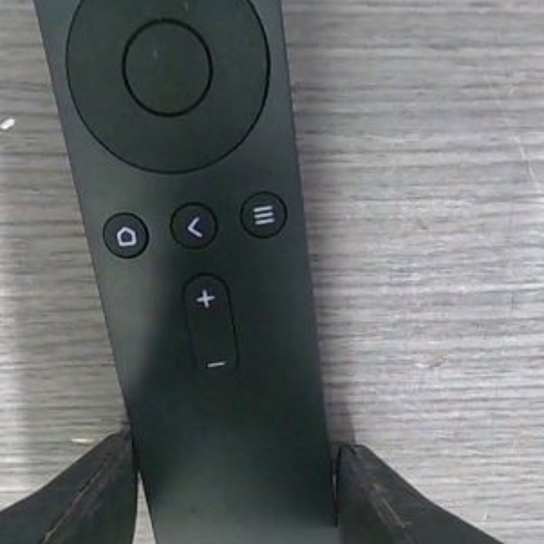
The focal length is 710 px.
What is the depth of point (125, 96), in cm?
11.0
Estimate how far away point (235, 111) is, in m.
0.11
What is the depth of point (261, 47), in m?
0.11
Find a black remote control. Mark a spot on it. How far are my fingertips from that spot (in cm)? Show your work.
Where the fingertips would meet: pixel (235, 453), depth ≈ 14.9 cm
Black remote control: pixel (163, 35), depth ≈ 10.7 cm
Ahead = object depth - fingertip depth = 10.7 - 14.9 = -4.2 cm
Right of the fingertips ≈ -1.0 cm
Down from the fingertips ≈ -6.8 cm
Total distance = √(ahead² + right² + down²) = √((-4.2)² + (-1.0)² + (-6.8)²) = 8.1 cm
